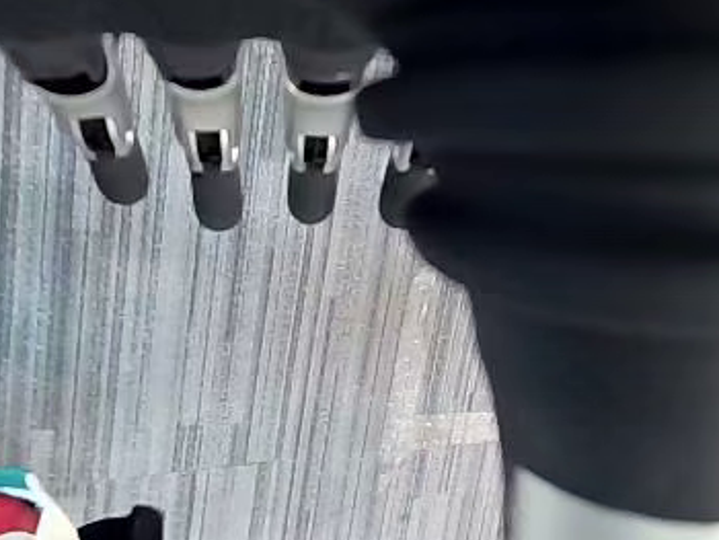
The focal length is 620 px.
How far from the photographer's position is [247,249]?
0.66 m

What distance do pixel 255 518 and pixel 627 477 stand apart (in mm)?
741

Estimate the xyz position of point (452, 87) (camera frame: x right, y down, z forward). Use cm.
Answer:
(0.9, -1.7, 6.2)

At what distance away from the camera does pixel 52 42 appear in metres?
0.10

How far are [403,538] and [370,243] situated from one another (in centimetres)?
46.0

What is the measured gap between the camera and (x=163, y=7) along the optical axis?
87 millimetres

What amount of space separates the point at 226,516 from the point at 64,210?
1.297 feet

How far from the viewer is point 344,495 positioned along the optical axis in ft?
2.68

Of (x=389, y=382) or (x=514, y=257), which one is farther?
(x=389, y=382)

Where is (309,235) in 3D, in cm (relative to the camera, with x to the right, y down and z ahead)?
(-5.9, -3.9, 70.7)

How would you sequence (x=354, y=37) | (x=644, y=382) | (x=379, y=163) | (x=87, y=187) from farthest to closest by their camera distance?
(x=379, y=163) > (x=87, y=187) > (x=354, y=37) > (x=644, y=382)

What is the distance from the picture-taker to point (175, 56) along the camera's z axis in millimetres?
118

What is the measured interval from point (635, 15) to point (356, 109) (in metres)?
0.03

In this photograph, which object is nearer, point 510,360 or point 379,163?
point 510,360

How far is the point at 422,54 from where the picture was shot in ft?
0.21

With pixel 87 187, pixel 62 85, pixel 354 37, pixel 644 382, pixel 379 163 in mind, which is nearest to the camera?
pixel 644 382

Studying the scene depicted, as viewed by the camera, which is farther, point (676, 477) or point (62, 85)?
point (62, 85)

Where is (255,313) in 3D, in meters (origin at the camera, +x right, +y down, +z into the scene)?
(-0.117, 0.049, 0.683)

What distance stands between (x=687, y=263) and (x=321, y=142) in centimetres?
12.0

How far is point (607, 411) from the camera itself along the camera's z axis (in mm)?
64

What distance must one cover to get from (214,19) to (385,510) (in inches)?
34.39

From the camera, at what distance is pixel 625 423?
64 millimetres

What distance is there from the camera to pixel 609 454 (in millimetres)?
65
